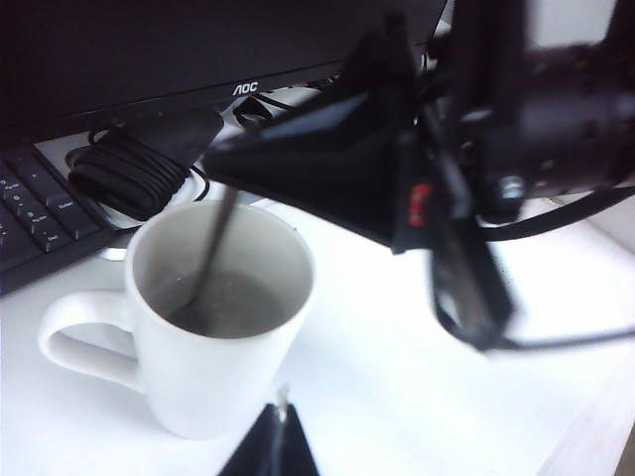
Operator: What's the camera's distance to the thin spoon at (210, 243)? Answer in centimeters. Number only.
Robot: 22.8
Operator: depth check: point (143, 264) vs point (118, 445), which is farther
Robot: point (118, 445)
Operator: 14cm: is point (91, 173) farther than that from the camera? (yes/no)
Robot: yes
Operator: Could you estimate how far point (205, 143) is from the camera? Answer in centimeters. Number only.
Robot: 42.1
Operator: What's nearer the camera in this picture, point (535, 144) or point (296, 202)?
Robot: point (535, 144)
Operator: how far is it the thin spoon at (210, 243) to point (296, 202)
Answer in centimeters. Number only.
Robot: 7.6
